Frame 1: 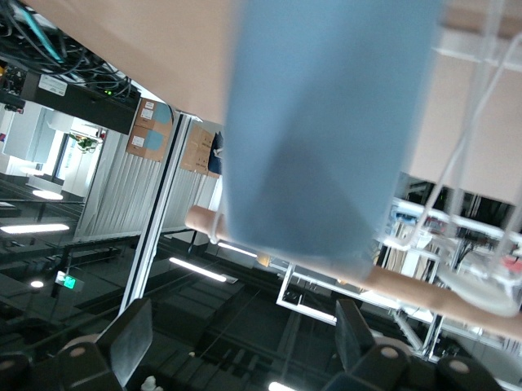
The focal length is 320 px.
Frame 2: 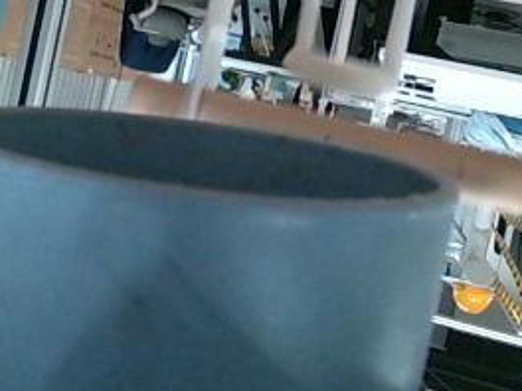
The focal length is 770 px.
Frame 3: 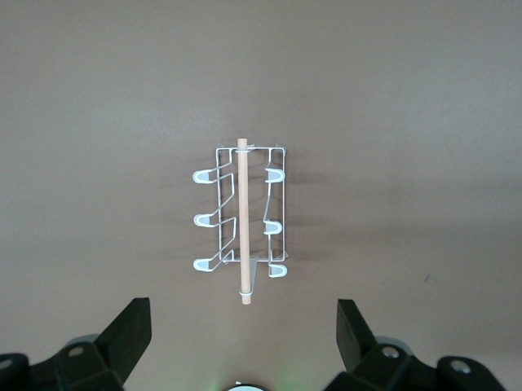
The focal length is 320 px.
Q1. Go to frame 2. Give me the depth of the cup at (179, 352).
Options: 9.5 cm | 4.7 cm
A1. 9.5 cm

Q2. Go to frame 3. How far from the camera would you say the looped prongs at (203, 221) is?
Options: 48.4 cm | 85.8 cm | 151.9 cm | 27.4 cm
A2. 48.4 cm

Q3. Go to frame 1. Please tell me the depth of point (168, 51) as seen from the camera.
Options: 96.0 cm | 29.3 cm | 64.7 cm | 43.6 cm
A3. 43.6 cm

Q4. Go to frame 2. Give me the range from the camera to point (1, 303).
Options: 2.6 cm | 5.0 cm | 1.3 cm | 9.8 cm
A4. 9.8 cm

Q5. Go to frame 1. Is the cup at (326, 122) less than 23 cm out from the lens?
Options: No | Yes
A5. Yes

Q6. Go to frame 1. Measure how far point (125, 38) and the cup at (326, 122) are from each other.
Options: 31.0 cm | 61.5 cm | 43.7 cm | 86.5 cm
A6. 43.7 cm

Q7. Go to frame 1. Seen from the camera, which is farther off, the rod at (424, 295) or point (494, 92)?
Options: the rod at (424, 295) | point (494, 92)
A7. point (494, 92)

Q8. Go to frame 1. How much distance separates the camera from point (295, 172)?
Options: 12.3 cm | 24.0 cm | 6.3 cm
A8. 12.3 cm

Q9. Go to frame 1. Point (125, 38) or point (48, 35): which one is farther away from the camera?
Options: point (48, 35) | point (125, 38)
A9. point (48, 35)

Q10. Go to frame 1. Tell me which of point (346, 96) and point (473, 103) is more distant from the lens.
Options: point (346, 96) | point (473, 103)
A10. point (473, 103)

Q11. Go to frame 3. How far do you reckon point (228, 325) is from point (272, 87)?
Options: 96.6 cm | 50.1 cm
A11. 50.1 cm

